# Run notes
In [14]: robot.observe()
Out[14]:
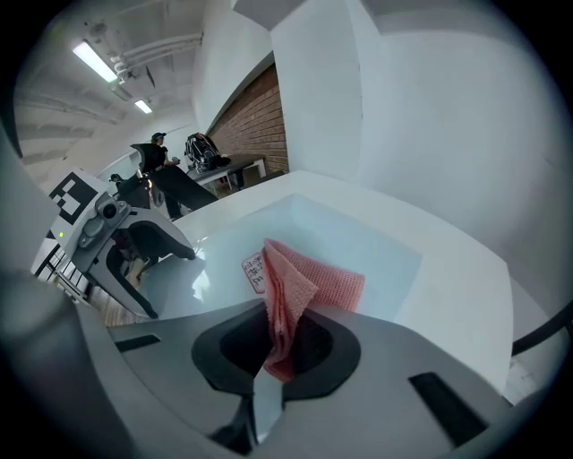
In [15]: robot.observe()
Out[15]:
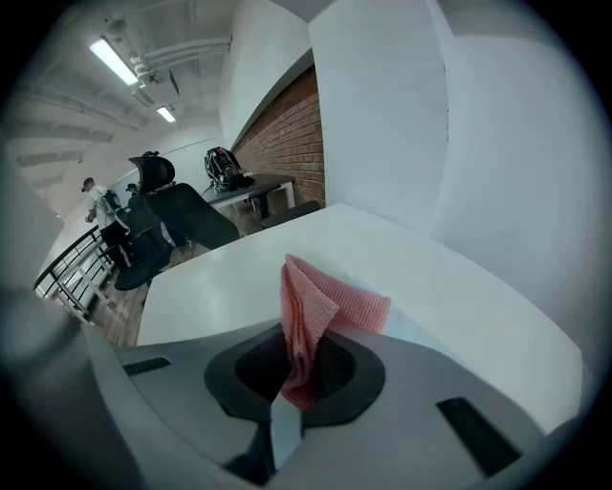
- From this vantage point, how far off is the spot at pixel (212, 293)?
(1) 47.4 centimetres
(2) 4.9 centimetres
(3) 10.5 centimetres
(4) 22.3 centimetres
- 4
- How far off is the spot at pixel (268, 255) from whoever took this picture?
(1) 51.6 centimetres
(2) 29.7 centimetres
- 2
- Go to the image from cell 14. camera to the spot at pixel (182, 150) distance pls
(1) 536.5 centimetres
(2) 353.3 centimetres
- 2
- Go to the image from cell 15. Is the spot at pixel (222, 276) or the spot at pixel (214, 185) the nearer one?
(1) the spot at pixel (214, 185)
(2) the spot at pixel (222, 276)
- 2
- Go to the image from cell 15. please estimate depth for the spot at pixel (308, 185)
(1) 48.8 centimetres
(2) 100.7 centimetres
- 2
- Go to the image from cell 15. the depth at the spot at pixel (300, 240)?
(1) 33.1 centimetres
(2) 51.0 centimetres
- 1
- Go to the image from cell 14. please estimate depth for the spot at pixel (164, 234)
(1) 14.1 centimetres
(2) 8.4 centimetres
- 1
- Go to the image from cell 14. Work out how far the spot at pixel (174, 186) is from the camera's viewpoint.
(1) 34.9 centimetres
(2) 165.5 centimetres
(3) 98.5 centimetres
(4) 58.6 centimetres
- 4
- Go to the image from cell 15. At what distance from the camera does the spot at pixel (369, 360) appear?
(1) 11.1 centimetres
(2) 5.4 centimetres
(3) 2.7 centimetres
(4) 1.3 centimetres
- 2
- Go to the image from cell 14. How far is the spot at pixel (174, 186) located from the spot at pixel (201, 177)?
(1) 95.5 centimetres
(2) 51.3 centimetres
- 2
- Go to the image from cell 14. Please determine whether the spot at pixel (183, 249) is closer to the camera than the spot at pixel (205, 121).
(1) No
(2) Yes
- 2
